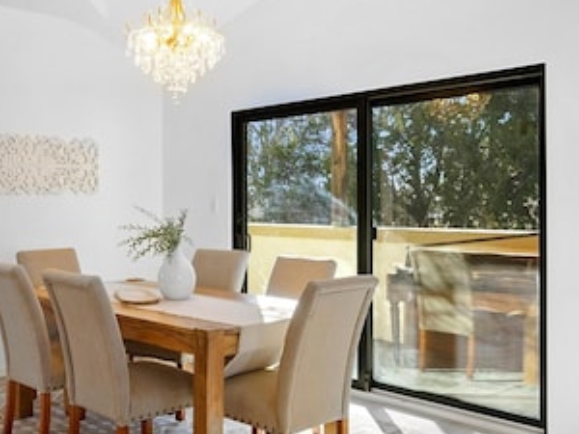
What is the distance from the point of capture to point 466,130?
4117mm

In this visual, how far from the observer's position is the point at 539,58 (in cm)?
372

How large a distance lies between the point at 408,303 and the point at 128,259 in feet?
7.90

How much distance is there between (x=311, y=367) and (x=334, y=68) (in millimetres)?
2462

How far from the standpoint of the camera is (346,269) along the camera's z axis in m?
4.75

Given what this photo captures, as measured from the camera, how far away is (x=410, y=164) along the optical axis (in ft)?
14.4

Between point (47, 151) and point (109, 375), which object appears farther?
point (47, 151)

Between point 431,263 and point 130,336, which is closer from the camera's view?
point 130,336

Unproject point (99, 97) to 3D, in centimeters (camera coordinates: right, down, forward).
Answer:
(-155, -97, 537)

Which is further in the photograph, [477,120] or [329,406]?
[477,120]

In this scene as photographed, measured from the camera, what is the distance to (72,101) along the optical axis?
17.0ft

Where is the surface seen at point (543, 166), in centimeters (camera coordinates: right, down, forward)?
(131, -26, 376)

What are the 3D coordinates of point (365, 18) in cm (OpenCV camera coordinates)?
(47, -127, 445)

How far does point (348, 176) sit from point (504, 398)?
170cm

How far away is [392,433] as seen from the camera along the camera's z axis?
3.79 meters

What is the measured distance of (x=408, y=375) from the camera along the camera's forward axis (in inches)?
174

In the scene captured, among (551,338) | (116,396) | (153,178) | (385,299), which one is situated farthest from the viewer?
(153,178)

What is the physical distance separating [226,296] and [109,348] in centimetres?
107

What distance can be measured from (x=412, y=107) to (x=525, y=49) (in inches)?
30.6

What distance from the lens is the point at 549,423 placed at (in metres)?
3.69

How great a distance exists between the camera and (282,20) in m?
4.94

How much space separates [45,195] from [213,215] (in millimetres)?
1337

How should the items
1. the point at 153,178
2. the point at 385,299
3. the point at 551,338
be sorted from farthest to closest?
the point at 153,178
the point at 385,299
the point at 551,338
